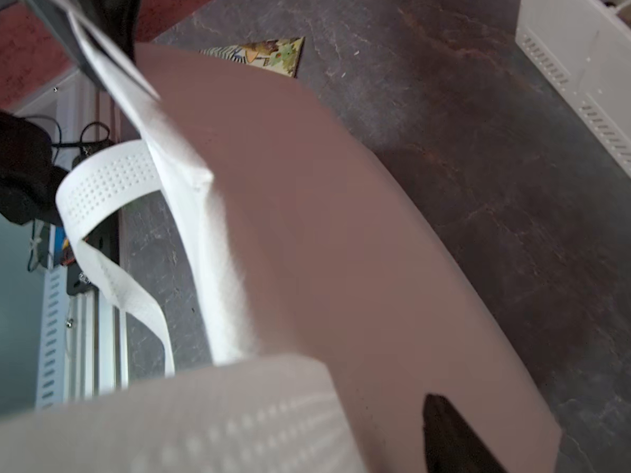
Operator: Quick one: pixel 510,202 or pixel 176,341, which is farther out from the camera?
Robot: pixel 176,341
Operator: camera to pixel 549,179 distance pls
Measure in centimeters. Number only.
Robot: 27.7
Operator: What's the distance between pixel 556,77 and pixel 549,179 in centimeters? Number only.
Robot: 8.2
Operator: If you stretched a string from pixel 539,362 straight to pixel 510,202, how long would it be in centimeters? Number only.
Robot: 11.3
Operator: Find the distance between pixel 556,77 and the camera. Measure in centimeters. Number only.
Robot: 28.4
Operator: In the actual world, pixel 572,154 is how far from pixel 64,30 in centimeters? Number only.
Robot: 33.1
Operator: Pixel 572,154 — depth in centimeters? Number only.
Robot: 27.6
